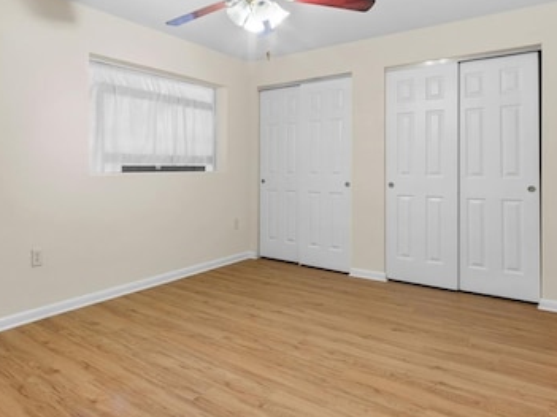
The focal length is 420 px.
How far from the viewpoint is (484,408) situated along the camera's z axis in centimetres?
221

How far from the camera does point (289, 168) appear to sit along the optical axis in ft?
16.4

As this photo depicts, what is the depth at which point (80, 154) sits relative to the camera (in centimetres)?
315

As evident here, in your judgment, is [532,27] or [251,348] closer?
[251,348]

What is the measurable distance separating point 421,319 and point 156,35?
3264 millimetres

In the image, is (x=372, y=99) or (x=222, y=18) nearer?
(x=222, y=18)

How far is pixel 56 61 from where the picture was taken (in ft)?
9.51

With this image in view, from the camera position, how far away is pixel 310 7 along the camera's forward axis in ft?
11.0

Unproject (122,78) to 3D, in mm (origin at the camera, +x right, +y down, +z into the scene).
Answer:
(-1437, -1200, 3643)

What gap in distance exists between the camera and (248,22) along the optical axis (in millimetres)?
2334

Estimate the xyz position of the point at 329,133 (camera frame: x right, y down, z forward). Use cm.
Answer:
(51, -82, 470)

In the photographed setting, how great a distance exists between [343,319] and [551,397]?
1.26 metres

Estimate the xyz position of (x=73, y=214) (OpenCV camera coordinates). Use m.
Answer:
(-1.62, 0.05, 3.14)

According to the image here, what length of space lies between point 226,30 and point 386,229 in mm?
2474

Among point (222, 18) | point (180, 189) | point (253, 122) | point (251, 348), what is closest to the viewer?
point (251, 348)

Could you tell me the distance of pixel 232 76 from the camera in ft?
15.8

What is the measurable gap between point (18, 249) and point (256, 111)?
3190mm

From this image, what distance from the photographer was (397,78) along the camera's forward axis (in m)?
4.28

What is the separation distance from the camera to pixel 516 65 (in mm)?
3846

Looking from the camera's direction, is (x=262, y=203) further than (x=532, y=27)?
Yes

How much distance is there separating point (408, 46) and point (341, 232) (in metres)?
1.93

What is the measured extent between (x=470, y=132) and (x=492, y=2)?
107 cm

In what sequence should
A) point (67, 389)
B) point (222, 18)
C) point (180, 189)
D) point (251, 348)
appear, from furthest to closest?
point (180, 189) > point (222, 18) > point (251, 348) > point (67, 389)
